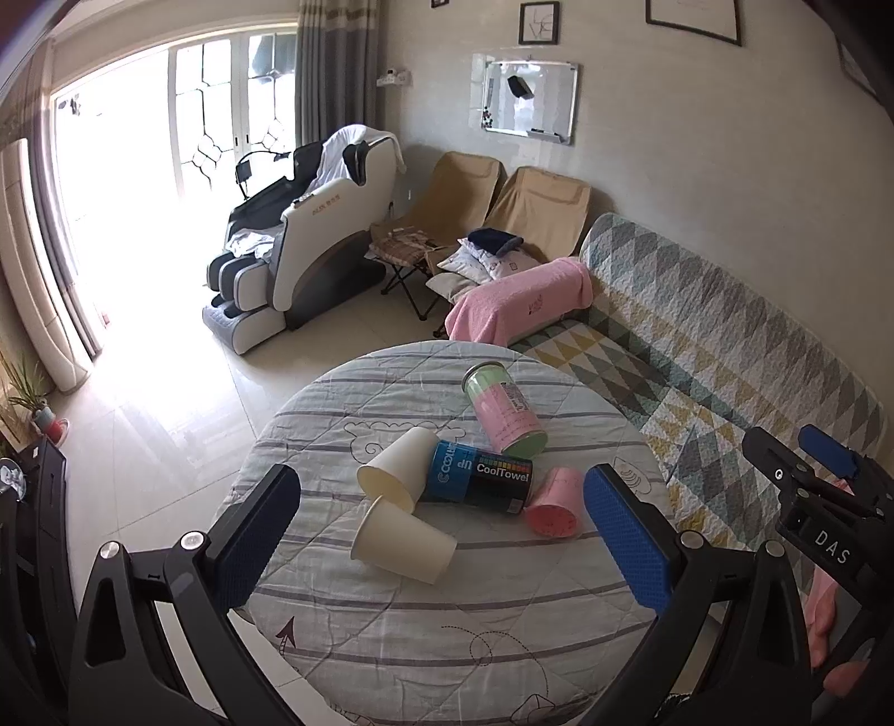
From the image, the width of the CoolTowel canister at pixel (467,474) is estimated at 59 millimetres.
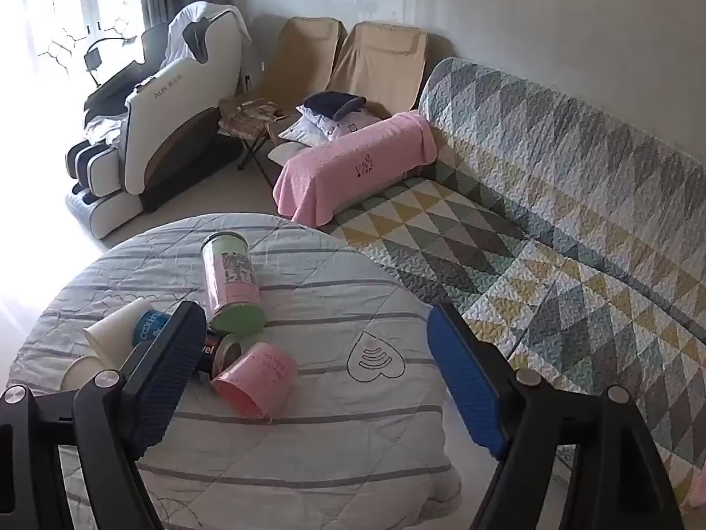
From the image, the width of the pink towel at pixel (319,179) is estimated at 204 millimetres.
